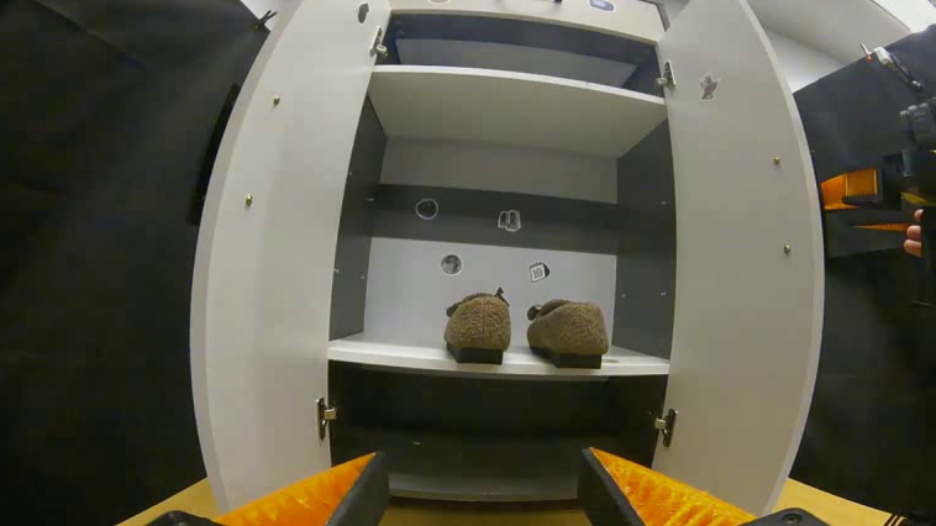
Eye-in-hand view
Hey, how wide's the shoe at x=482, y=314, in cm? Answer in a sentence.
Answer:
The real width of the shoe at x=482, y=314 is roughly 7.3 cm.
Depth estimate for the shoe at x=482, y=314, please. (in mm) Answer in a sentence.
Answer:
From where the picture was taken, the shoe at x=482, y=314 is about 428 mm away.
